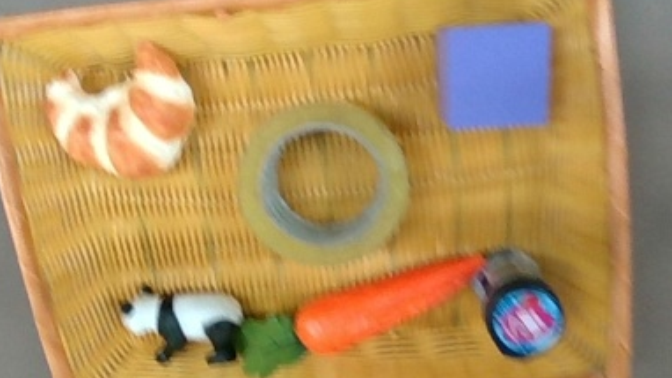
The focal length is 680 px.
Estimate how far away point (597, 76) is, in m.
0.41
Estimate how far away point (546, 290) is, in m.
0.42
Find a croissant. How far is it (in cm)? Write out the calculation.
Location: (129, 129)
Edges: (60, 143), (190, 91)
Span in the image = √((190 − 60)² + (143 − 91)²) = 140 px
True span ≈ 9.7 cm
Depth = focal length × true span ÷ span in the image = 680 × 9.7 ÷ 140 = 47.1 cm
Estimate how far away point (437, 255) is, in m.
0.50
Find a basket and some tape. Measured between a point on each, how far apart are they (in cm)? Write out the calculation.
Basket: at (257, 51), depth ≈ 47.3 cm
Tape: at (301, 239), depth ≈ 46.1 cm
Offset across the image ≈ 13.4 cm
Depth offset = 47.3 − 46.1 = 1.2 cm
Straight-line distance = √(offset across the image² + depth offset²) = √(13.4² + 1.2²) = 13.5 cm
